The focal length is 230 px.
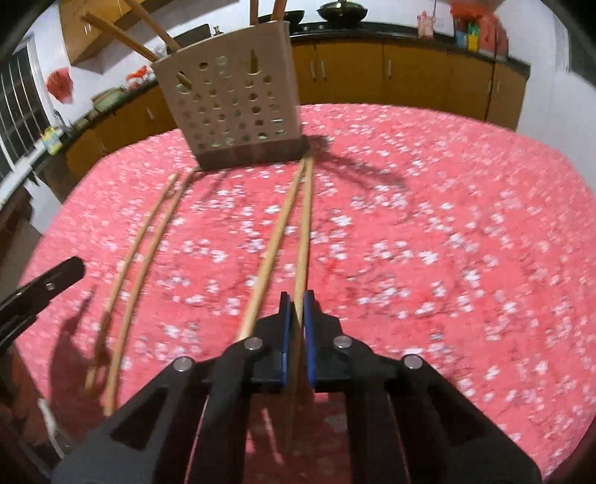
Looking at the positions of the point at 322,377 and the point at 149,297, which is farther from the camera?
the point at 149,297

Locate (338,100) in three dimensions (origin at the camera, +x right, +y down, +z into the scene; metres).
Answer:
(0.241, -0.843, 1.155)

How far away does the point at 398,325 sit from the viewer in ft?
0.373

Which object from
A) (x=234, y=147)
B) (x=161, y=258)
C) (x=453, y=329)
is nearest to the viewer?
(x=453, y=329)

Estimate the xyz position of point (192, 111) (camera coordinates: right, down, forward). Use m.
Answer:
(-0.105, -0.132, 0.186)

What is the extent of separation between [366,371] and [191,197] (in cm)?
21.9

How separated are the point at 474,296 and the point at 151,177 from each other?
1.249ft

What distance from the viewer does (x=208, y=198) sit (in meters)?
0.208

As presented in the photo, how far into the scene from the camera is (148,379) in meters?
0.107

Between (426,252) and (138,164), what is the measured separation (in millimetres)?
434

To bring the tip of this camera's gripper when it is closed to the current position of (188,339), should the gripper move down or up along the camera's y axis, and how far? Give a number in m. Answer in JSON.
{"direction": "down", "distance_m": 0.025}

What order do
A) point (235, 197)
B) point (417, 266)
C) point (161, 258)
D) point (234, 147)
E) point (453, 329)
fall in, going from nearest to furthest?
1. point (453, 329)
2. point (417, 266)
3. point (161, 258)
4. point (235, 197)
5. point (234, 147)

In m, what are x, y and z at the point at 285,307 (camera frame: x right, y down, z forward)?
(-0.005, 0.030, 0.104)

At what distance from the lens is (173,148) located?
31.6cm

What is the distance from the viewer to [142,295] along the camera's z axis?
0.149m

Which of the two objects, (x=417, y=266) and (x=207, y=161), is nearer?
(x=417, y=266)

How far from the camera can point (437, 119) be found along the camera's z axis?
0.904ft

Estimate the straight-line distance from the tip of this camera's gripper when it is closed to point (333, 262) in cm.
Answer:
3.6

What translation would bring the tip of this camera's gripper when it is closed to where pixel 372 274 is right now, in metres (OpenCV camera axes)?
(0.046, -0.017, 0.007)

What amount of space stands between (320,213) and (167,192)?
0.183m

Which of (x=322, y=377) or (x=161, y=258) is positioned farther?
(x=161, y=258)

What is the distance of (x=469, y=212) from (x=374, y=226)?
0.303 ft

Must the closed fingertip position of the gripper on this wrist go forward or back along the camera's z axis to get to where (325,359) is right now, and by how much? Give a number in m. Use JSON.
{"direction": "back", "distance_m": 0.056}

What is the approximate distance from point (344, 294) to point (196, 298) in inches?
3.83

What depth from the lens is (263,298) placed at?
13.7cm

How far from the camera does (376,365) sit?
0.218ft

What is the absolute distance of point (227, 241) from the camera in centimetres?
17.0
